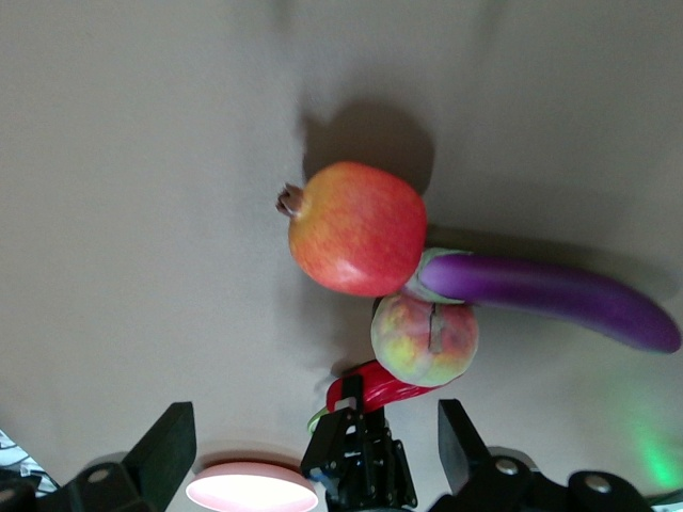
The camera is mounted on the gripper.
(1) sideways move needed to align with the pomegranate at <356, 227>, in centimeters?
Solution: 1.7 to the right
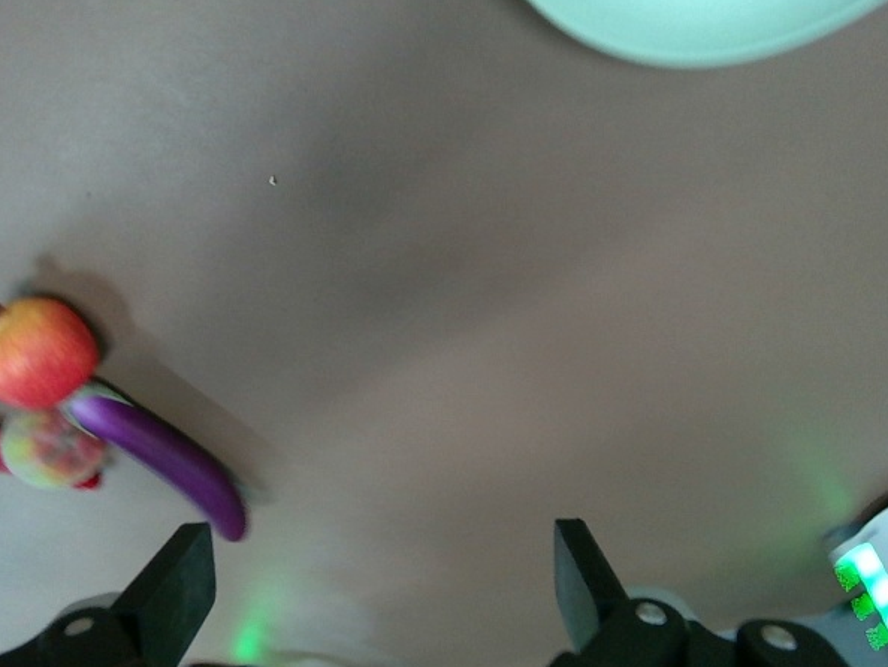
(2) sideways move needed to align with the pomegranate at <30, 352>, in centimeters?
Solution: 24.4 to the left
